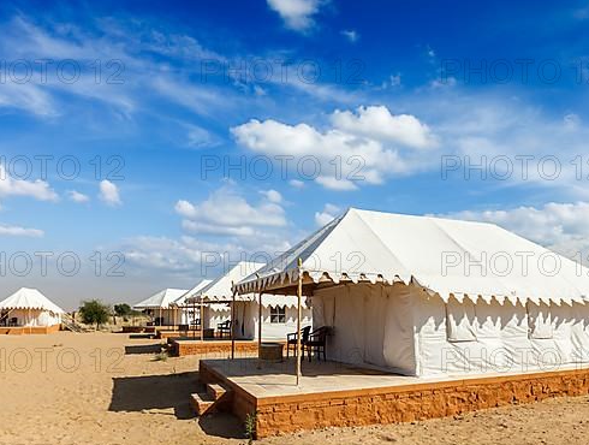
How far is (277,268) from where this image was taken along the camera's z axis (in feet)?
32.6

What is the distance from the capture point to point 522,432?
295 inches

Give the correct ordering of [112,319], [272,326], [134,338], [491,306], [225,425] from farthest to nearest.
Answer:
[112,319] → [134,338] → [272,326] → [491,306] → [225,425]

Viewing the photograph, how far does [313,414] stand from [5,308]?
34.9 m

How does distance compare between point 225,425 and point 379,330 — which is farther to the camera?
point 379,330

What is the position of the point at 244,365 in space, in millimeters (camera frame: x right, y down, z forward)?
(-1076, 3100, 11673)

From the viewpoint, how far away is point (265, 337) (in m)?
20.2

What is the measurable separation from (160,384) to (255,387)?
203 inches

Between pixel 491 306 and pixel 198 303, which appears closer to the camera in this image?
pixel 491 306

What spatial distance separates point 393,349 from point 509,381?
6.84ft

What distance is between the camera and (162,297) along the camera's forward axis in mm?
36308

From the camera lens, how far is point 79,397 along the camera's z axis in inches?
441

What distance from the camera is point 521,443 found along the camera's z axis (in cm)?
695

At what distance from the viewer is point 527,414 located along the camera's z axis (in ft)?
28.3

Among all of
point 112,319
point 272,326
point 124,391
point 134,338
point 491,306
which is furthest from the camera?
point 112,319

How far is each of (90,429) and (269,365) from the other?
394 cm

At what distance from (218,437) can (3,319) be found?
3590 centimetres

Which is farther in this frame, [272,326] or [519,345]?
[272,326]

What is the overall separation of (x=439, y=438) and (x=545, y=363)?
430 cm

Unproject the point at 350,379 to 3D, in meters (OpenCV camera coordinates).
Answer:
(0.95, 2.65, 8.99)

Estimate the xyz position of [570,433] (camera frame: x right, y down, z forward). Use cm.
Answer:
(391, 300, 741)

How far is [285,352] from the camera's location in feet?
53.2

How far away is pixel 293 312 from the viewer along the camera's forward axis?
2094cm
